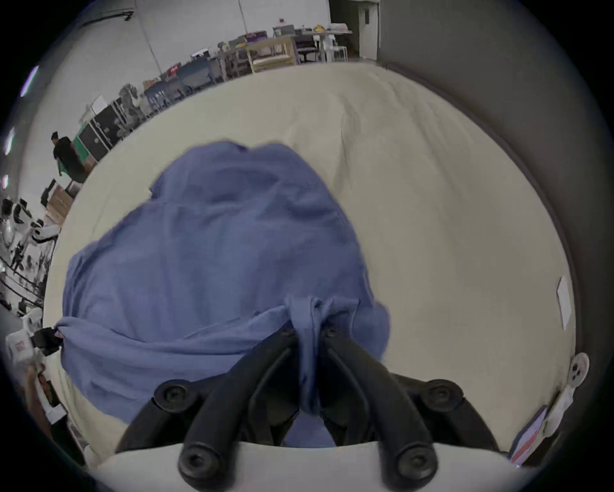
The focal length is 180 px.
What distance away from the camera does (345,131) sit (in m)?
0.214

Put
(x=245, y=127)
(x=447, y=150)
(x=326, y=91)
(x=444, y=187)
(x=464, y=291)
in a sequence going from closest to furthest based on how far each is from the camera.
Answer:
(x=464, y=291) < (x=444, y=187) < (x=447, y=150) < (x=245, y=127) < (x=326, y=91)

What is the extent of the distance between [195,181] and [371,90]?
41.9 cm

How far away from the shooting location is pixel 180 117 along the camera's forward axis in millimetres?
396

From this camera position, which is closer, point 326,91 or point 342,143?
point 342,143

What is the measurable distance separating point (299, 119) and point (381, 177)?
17.3cm

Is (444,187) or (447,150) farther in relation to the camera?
(447,150)

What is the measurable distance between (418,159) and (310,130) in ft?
0.485

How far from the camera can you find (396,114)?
23.8cm

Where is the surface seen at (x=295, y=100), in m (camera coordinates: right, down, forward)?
(-0.024, -0.294, 0.291)

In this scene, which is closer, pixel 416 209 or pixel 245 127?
pixel 416 209

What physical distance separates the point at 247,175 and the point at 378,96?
1.076 feet

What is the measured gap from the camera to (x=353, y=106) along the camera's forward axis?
255 millimetres

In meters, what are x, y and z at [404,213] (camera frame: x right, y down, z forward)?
(0.088, -0.030, 0.149)

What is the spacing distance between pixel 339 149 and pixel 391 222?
0.364 ft

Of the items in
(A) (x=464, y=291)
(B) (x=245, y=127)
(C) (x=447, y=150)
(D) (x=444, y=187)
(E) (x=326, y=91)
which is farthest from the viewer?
(E) (x=326, y=91)

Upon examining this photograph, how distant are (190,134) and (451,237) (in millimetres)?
477

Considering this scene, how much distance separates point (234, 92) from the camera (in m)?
0.411

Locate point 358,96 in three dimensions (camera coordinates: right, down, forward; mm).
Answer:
(106, -306, 282)

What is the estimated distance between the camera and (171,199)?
22.5 centimetres

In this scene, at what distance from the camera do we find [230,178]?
0.711 feet

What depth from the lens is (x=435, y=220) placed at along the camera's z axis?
14.3 cm

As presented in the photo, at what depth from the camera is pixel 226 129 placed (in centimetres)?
26.3
